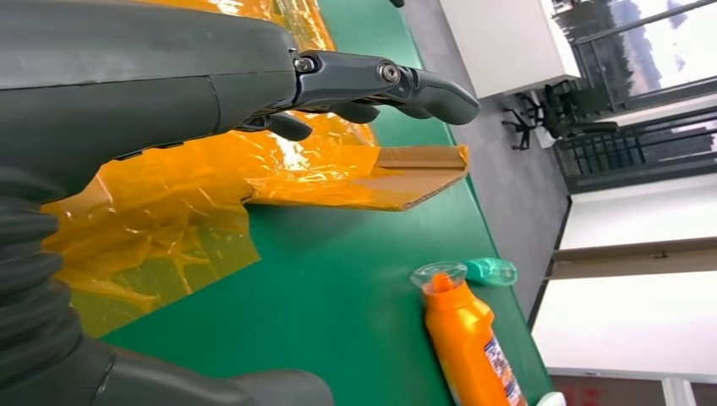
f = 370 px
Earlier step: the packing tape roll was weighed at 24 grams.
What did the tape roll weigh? 24 grams
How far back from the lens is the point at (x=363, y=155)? 359 millimetres
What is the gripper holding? The gripper doesn't appear to be holding anything.
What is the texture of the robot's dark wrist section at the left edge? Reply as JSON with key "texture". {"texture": "ribbed"}
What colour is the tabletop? Green
